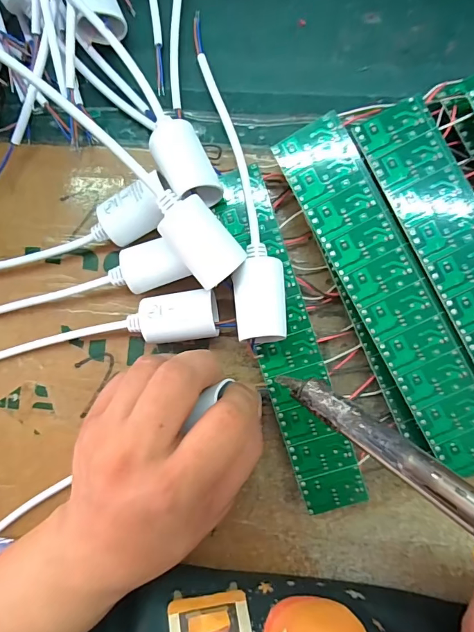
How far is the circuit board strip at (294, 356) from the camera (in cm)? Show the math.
Edges: (228, 172), (339, 508)
True size ≈ 20.5 cm
Apparent size = √((339 - 228)² + (508 - 172)²) = 354 px
Focal length ≈ 400 px
Depth = focal length × true size / apparent size = 400 × 20.5 / 354 = 23.2 cm
